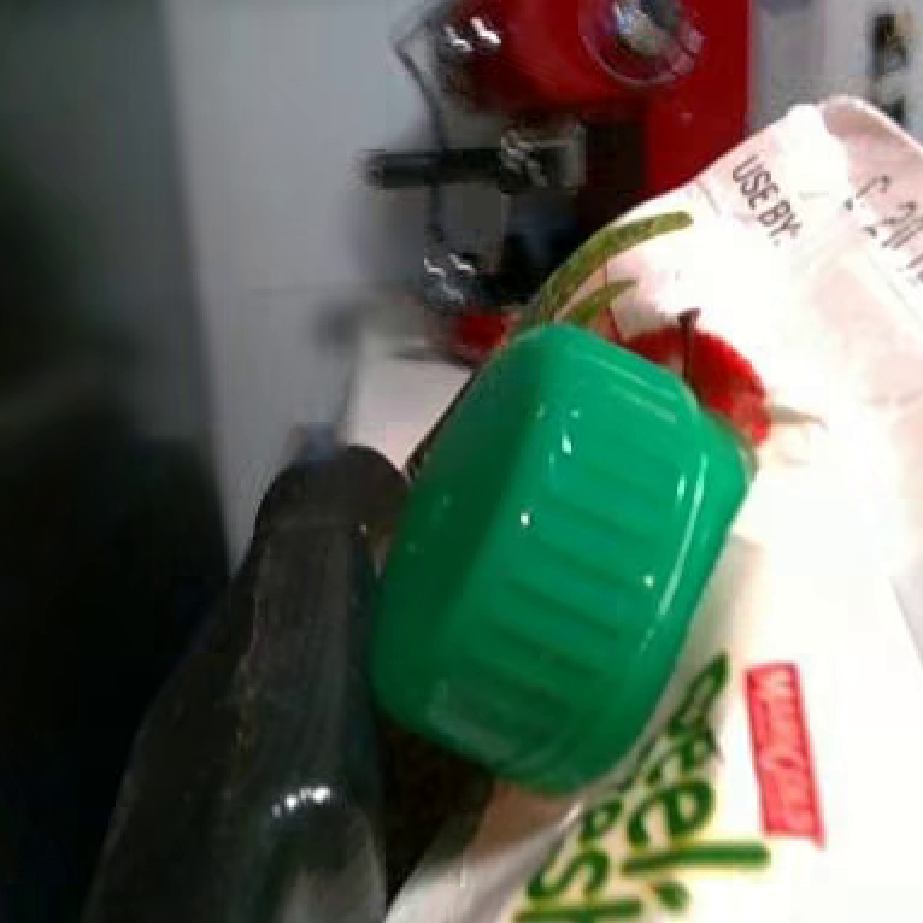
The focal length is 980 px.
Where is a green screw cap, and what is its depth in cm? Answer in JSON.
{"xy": [555, 519], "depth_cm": 6.1}
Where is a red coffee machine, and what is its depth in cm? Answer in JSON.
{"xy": [625, 44], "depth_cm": 61.9}
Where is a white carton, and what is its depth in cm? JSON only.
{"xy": [868, 528], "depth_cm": 6.5}
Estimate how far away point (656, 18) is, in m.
0.615
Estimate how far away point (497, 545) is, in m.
0.061
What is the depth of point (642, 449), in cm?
6.3
